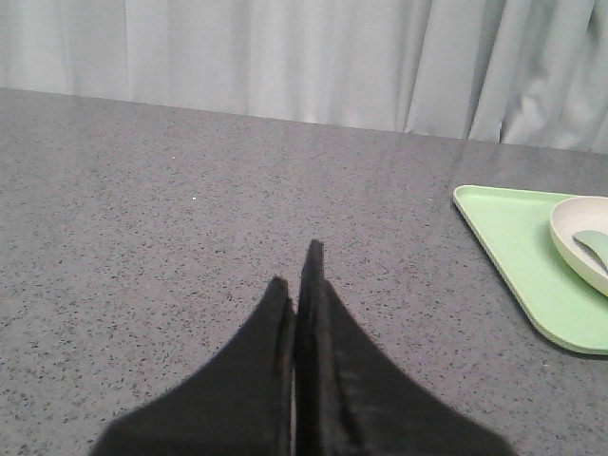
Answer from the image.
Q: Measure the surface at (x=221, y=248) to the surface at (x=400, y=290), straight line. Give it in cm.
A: 16.8 centimeters
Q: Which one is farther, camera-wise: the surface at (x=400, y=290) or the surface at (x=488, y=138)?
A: the surface at (x=488, y=138)
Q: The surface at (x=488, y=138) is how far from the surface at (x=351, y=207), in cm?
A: 38.2 centimeters
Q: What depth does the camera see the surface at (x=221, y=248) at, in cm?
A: 43.6 centimeters
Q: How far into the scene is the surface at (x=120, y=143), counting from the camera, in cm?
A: 60.5 centimeters
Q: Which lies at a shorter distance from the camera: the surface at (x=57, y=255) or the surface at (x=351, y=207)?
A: the surface at (x=57, y=255)
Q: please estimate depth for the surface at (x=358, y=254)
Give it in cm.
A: 45.6 centimeters
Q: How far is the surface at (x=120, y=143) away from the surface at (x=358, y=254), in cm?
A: 35.1 centimeters
